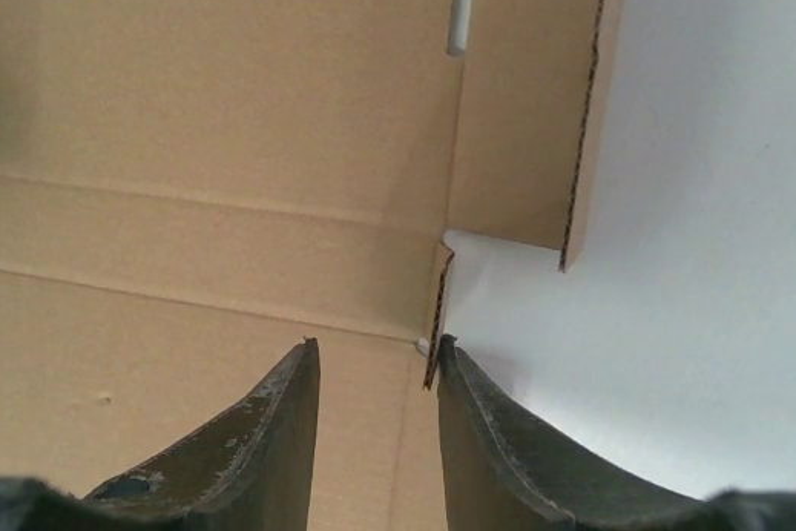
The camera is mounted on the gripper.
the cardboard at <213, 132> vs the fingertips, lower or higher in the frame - higher
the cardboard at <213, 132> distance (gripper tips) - 6.9 cm
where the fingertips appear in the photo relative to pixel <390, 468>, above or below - above
